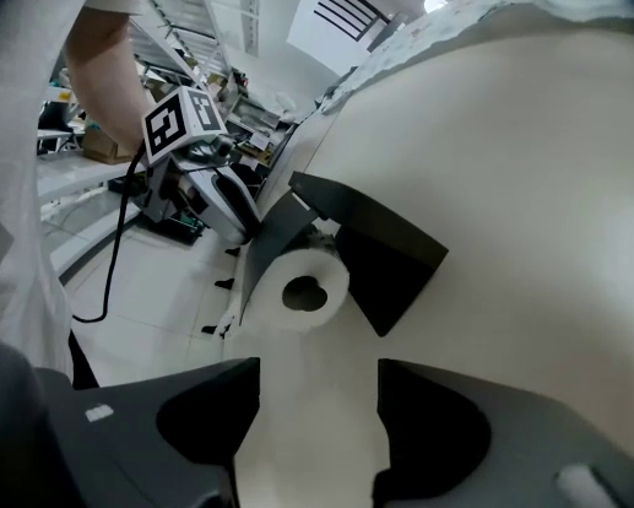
nearer item, the spot at (242, 241) vs the white roll located at (304, 291): the white roll located at (304, 291)
nearer item, the spot at (460, 206) vs the spot at (243, 233): the spot at (460, 206)
nearer item, the spot at (210, 120) vs the spot at (318, 147): the spot at (210, 120)
nearer item, the spot at (270, 133) vs the spot at (249, 236): the spot at (249, 236)
point-to-point distance the spot at (249, 236)–the spot at (270, 133): 336.4 centimeters
